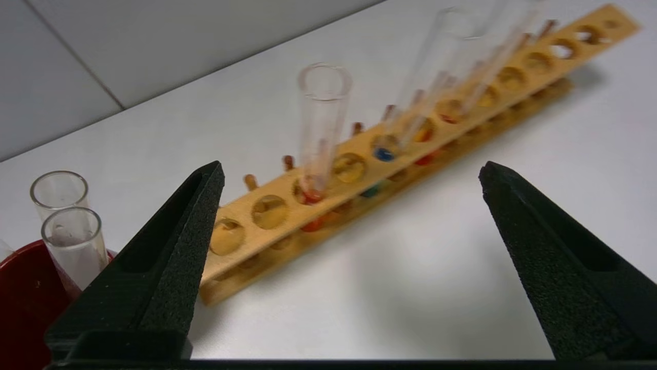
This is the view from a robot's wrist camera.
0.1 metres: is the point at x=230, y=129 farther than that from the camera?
yes
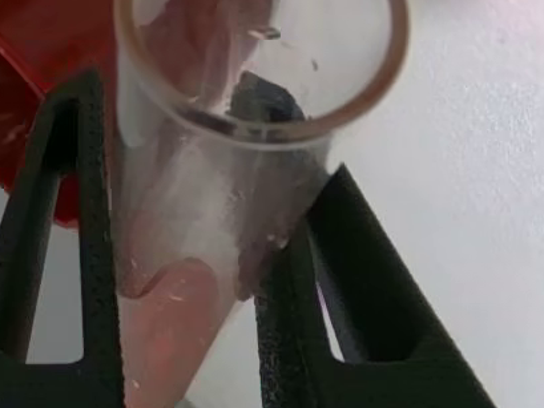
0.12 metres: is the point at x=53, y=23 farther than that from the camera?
yes
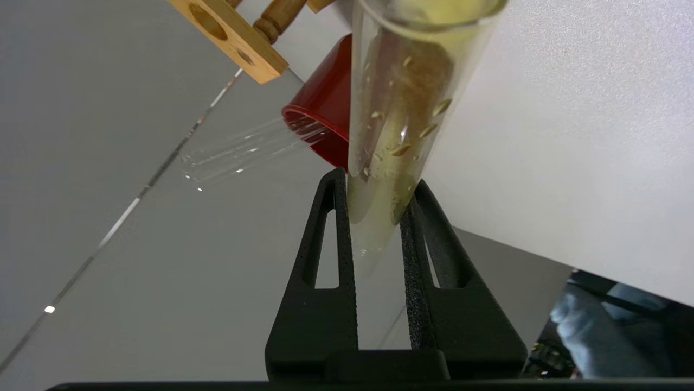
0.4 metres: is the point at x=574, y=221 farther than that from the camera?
no
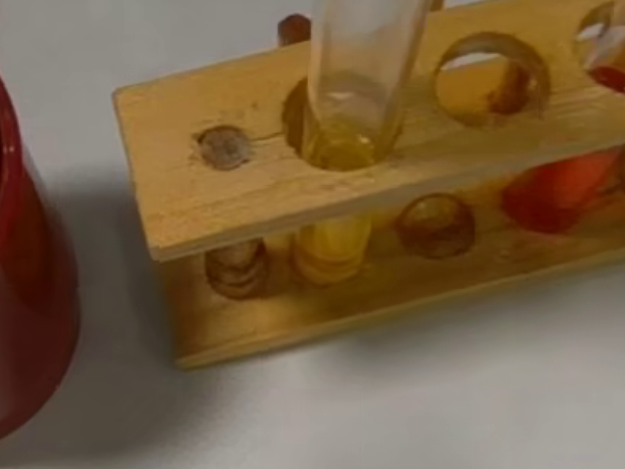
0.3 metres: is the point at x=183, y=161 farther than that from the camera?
no
